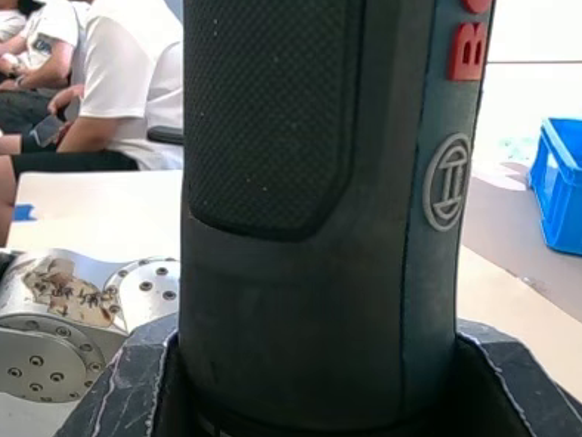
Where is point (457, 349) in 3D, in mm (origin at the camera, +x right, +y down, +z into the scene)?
(23, 18, 78)

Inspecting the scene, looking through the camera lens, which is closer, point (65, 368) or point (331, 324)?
point (331, 324)

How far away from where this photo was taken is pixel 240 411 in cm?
7.0

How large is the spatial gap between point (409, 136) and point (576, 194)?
0.523 m

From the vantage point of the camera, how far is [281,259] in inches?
2.51

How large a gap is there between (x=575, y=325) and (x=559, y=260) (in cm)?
14.2

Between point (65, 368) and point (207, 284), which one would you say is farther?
point (65, 368)

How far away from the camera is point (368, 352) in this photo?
0.066 meters

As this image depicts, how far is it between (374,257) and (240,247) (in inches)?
0.59

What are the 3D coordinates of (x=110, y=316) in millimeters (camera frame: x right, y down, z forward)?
(-79, 43, 247)

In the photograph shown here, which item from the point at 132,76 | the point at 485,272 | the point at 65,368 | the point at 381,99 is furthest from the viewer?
the point at 132,76

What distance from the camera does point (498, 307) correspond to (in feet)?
1.399

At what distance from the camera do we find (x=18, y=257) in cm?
26.3

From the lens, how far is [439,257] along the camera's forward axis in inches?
2.66

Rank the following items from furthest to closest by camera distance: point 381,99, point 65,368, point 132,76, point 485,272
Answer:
point 132,76, point 485,272, point 65,368, point 381,99

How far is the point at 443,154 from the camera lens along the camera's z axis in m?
0.064

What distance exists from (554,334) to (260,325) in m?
0.378

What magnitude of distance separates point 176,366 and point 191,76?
0.121 feet

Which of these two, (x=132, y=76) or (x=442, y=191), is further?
(x=132, y=76)

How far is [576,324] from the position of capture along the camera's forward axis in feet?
1.334

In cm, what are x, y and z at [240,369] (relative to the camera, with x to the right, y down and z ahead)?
(-0.6, 1.8, 6.9)

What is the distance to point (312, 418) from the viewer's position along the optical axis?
6.7 centimetres
